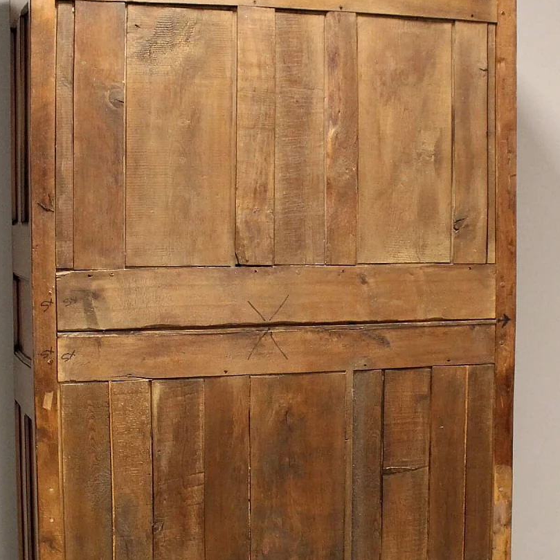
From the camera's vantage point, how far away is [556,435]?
129 inches

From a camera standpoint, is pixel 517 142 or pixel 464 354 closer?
pixel 464 354

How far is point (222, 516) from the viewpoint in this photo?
240 cm

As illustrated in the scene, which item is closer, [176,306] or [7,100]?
[176,306]

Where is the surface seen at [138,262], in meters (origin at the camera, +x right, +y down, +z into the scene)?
(-0.30, -0.04, 2.32)

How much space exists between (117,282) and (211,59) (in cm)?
52

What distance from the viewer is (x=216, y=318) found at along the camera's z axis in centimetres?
237

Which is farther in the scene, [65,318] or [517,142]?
[517,142]

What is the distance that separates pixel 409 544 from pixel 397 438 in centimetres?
26

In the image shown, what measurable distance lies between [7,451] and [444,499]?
1.14 m

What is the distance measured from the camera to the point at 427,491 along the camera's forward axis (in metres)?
2.55

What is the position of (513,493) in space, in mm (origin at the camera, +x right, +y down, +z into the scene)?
(713, 652, 3277)

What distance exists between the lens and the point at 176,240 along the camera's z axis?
2.34 m

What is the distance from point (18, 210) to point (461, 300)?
3.56ft

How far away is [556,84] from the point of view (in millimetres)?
3227

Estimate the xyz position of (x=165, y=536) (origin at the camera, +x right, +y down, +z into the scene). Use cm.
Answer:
(-25, 57, 236)

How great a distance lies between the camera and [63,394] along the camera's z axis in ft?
7.50

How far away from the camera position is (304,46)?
7.91 ft

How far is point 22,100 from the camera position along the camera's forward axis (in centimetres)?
254

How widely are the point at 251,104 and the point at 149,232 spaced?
359mm

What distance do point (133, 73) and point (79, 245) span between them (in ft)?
1.25
